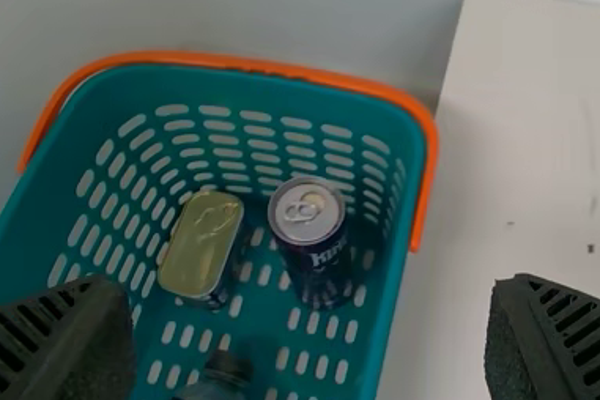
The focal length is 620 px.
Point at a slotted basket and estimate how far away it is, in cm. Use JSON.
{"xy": [147, 128], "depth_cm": 50.7}
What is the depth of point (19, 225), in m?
0.402
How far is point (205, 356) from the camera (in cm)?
55.7
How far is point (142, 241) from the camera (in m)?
0.539
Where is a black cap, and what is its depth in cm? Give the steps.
Location: (222, 364)
Opposite edges: (207, 360), (253, 372)
Span in pixels = √((253 − 207)² + (372 − 360)²) = 48 px
True span ≈ 3.8 cm
Depth = focal length × true span / span in pixels = 620 × 3.8 / 48 = 49.1 cm
